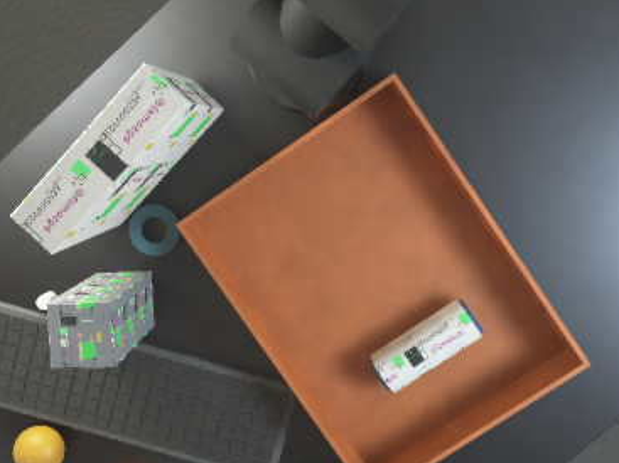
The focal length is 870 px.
> Depth estimate for the box near [118, 159], please. Use millimeters.
795 mm
> Measure the straight-line distance from the keyboard near [122, 398] to point [390, 182]. Use millimeters.
426 mm
> Calculate the distance from the box near [118, 159] to point [383, 211]. Use millimeters.
373 mm
> What's the as-the-crow-flies distance from point [235, 367] to point [333, 73] in millimeters?
413 mm
> how far away is point [360, 349] from point [370, 292]
Use millimeters.
73 mm
> What is the depth value of the keyboard near [122, 398] in millimeters?
1078 mm
> Quick one: point [360, 349] or point [333, 73], which is farther out from the camera?
point [360, 349]
> Work out how far point [257, 411] is from the camera's viewpoint. Use millimeters.
1074 mm
